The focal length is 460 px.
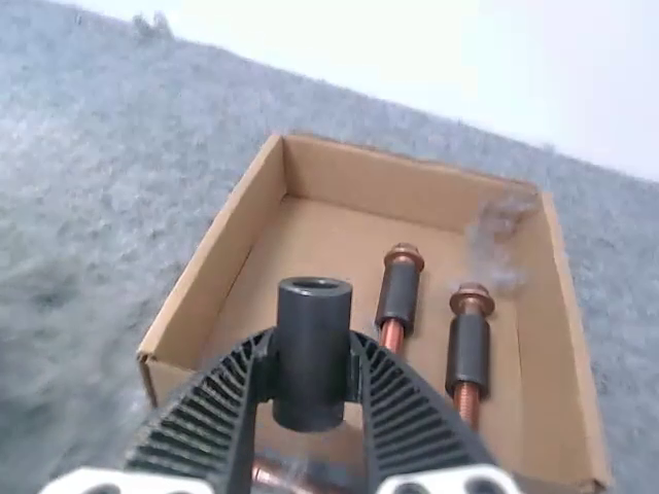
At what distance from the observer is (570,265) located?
273 millimetres

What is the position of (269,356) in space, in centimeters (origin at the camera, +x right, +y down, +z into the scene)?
(-1.7, 2.6, 11.3)

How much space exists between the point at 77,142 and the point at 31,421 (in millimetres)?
200

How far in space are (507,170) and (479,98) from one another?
0.240 feet

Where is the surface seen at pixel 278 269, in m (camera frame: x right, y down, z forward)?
(-0.033, 0.011, 0.244)

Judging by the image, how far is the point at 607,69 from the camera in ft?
1.082

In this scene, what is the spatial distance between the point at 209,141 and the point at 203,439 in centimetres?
27.6

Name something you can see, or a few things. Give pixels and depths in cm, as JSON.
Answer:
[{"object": "sleeve", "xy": [311, 386], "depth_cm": 11.2}]

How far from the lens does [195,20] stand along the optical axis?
1.426 feet

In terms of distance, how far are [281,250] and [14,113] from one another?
0.230 m

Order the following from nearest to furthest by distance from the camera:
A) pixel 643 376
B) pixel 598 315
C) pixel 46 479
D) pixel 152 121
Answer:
pixel 46 479 < pixel 643 376 < pixel 598 315 < pixel 152 121

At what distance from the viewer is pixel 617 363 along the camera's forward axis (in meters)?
0.224

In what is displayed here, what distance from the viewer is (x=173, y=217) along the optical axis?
10.42 inches

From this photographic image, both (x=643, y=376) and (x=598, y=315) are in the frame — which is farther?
(x=598, y=315)

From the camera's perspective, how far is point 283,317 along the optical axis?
113 millimetres

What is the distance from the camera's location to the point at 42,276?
0.222 meters

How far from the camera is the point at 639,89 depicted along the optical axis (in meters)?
0.329

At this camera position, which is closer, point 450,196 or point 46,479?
point 46,479
